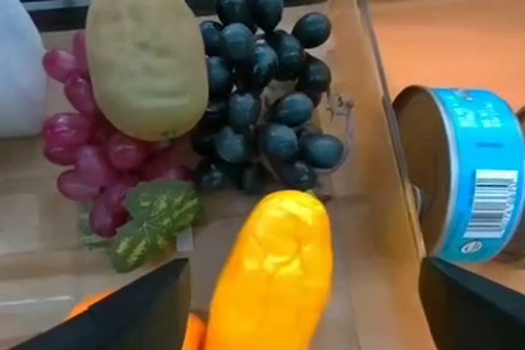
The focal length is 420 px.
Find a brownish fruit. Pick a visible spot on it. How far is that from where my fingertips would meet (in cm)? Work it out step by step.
Where the fingertips would meet: pixel (308, 273), depth ≈ 11.0 cm
Brownish fruit: pixel (146, 50), depth ≈ 16.1 cm
Ahead = object depth − fingertip depth = 16.1 − 11.0 = 5.1 cm
Right of the fingertips ≈ -5.9 cm
Down from the fingertips ≈ -7.8 cm
Distance = √(ahead² + right² + down²) = √(5.1² + (-5.9)² + (-7.8)²) = 11.0 cm
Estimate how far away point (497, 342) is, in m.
0.076
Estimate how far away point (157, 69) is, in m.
0.162
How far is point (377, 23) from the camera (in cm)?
26.9
